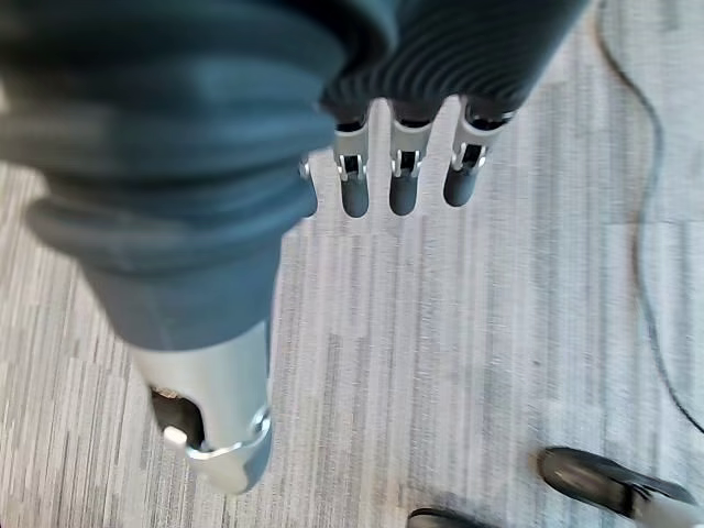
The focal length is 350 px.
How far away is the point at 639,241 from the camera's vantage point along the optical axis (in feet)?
1.644

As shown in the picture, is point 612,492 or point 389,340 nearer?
point 612,492

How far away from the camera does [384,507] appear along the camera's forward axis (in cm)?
60.0

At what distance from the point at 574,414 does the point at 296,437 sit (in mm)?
477

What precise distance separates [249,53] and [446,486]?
0.663m

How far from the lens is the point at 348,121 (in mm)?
105

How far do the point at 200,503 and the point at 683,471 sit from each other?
86.4 centimetres

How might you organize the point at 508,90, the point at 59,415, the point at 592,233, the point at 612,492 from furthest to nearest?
the point at 59,415, the point at 592,233, the point at 612,492, the point at 508,90

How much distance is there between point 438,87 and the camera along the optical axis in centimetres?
6.5

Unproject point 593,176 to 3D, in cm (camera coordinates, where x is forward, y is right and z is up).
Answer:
(53.3, 39.4, 16.1)

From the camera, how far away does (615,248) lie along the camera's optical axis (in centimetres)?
51.2

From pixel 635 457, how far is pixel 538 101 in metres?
0.555

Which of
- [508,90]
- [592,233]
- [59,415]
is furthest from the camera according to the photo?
[59,415]

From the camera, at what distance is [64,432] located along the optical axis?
1054 mm

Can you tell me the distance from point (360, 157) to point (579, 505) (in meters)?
0.611

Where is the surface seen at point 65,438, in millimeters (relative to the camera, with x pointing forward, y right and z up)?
(1051, -821, -476)

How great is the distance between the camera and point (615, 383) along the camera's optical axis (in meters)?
0.495

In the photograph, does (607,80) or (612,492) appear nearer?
(612,492)

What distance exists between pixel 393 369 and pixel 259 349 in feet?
1.914

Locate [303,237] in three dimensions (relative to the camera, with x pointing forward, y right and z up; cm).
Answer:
(73.2, -7.0, 9.4)

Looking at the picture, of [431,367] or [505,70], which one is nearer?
[505,70]

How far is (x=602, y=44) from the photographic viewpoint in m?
0.547

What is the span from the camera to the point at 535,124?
1.886 feet
